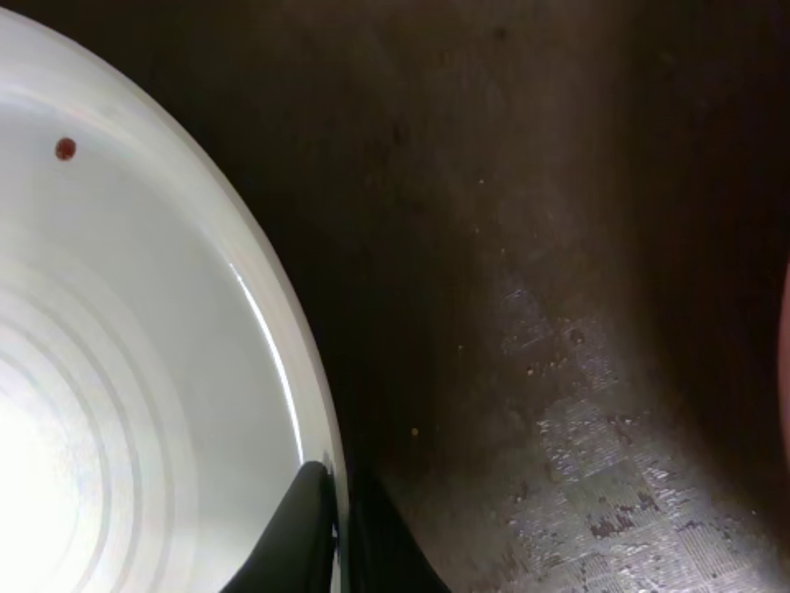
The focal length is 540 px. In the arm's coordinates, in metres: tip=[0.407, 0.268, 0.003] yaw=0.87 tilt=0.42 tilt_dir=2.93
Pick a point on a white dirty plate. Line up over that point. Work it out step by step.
White dirty plate: at (76, 417)
Where the gripper would land: (346, 470)
Gap right in the image ≈ -0.058 m
Gap up in the image ≈ 0.007 m
Image right, in the arm's axes = (cos(yaw), sin(yaw)) = (cos(0.87), sin(0.87)) = (0.645, 0.764)
Image up, in the arm's axes = (-sin(yaw), cos(yaw)) = (-0.764, 0.645)
Move = gap right × image right + gap up × image up = -0.058 × (0.645, 0.764) + 0.007 × (-0.764, 0.645) = (-0.043, -0.040) m
New position = tip + move = (0.407, 0.268) + (-0.043, -0.040) = (0.364, 0.228) m
Length of the move = √((-0.043)² + (-0.040)²) = 0.059 m
Lined up to begin with (within 0.02 m)? 0.059 ≥ 0.02, so no
